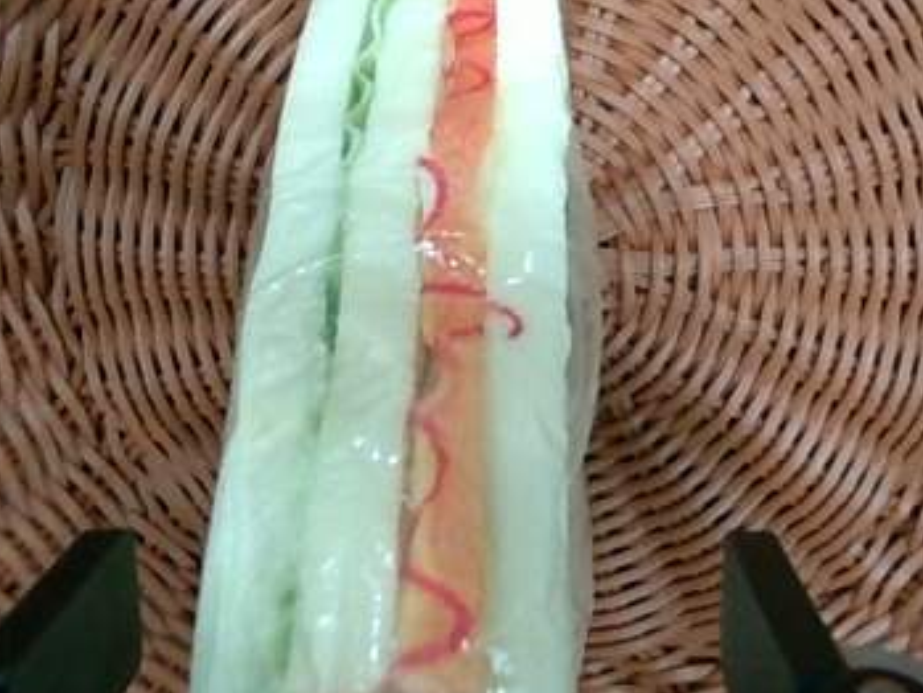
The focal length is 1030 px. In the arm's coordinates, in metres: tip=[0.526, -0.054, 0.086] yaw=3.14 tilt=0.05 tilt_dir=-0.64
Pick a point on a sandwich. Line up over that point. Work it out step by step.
Sandwich: pixel (413, 450)
Going straight down, the gripper lands at: (438, 551)
Offset right in the picture ~ -0.001 m
Offset up in the picture ~ 0.024 m
Picture right, in the arm's axes = (cos(yaw), sin(yaw)) = (cos(3.14), sin(3.14)) = (-1.000, 0.002)
Picture up, in the arm's axes = (-sin(yaw), cos(yaw)) = (-0.002, -1.000)
Move = offset right * picture right + offset up * picture up = -0.001 * (-1.000, 0.002) + 0.024 * (-0.002, -1.000) = (0.001, -0.024) m
Goal = tip + move = (0.526, -0.054) + (0.001, -0.024) = (0.527, -0.078) m
Distance to move = sqrt(0.001**2 + (-0.024)**2) = 0.024 m
Already lined up (within 0.02 m)? 0.024 >= 0.02, so no
